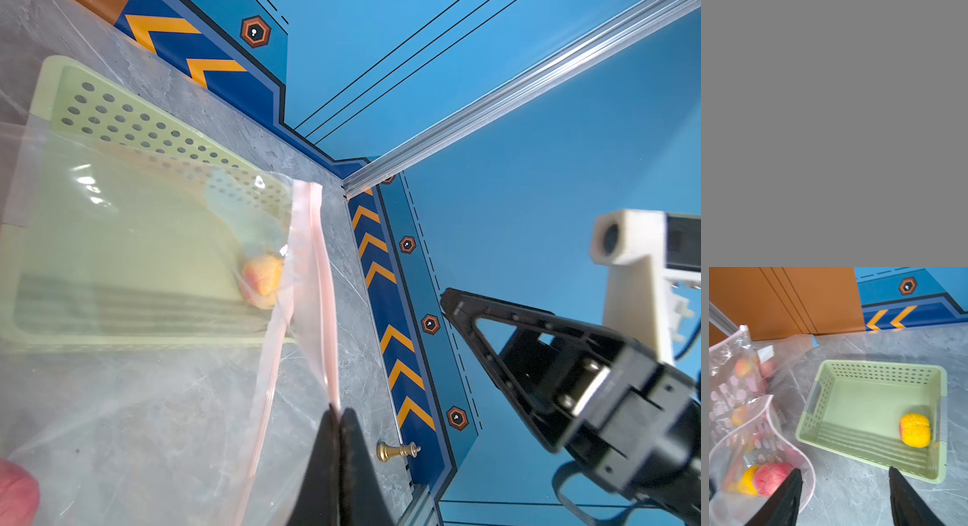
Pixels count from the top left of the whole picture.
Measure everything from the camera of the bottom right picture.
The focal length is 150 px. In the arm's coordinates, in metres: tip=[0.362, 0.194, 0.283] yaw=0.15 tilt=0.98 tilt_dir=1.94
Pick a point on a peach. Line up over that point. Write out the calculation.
Peach: pixel (914, 431)
Spot straight below the gripper: (881, 476)
Offset right in the image ≈ 0.078 m
Offset up in the image ≈ 0.076 m
Image right, in the arm's axes = (cos(yaw), sin(yaw)) = (cos(0.15), sin(0.15)) = (0.989, 0.149)
Image up, in the arm's axes = (-sin(yaw), cos(yaw)) = (-0.149, 0.989)
Move = offset right × image right + offset up × image up = 0.078 × (0.989, 0.149) + 0.076 × (-0.149, 0.989) = (0.066, 0.087) m
Target = tip + move = (0.362, 0.194) + (0.066, 0.087) = (0.428, 0.281) m
Length of the move = √(0.066² + 0.087²) = 0.109 m
Lined up before moving (within 0.02 m)? 0.109 ≥ 0.02, so no
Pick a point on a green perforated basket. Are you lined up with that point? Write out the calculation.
Green perforated basket: pixel (941, 384)
Spot straight below the gripper: (881, 476)
Offset right in the image ≈ 0.139 m
Offset up in the image ≈ 0.151 m
Image right, in the arm's axes = (cos(yaw), sin(yaw)) = (cos(0.15), sin(0.15)) = (0.989, 0.149)
Image up, in the arm's axes = (-sin(yaw), cos(yaw)) = (-0.149, 0.989)
Move = offset right × image right + offset up × image up = 0.139 × (0.989, 0.149) + 0.151 × (-0.149, 0.989) = (0.115, 0.170) m
Target = tip + move = (0.362, 0.194) + (0.115, 0.170) = (0.477, 0.364) m
Length of the move = √(0.115² + 0.170²) = 0.205 m
Lined up (within 0.02 m)? 0.205 ≥ 0.02, so no
